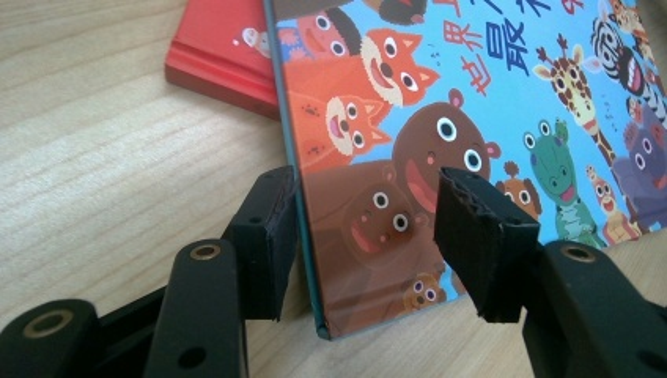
For the log: distance between the spot at pixel (291, 156) and the red book at pixel (216, 54)?
4.3 cm
Calculate the distance from the spot at pixel (397, 249) to the spot at pixel (25, 235).
9.8 cm
Looking at this photo, would you say the spot at pixel (397, 249) is nearer to the camera than the spot at pixel (455, 107)? True or false?
true
please estimate depth for the red book at pixel (216, 54)
10.6 cm
hey which is further back, the spot at pixel (458, 95) or the spot at pixel (291, 156)
the spot at pixel (458, 95)
